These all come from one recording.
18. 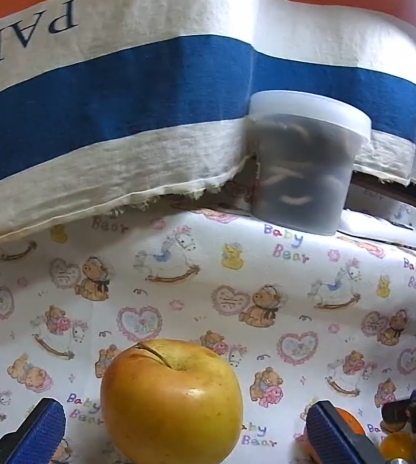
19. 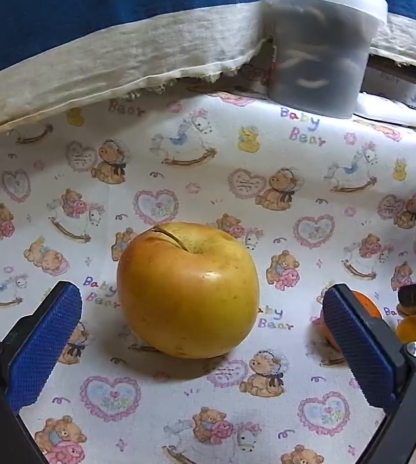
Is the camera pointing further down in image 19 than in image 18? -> yes
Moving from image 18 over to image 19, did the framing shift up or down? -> down
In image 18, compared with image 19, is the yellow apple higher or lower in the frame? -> lower
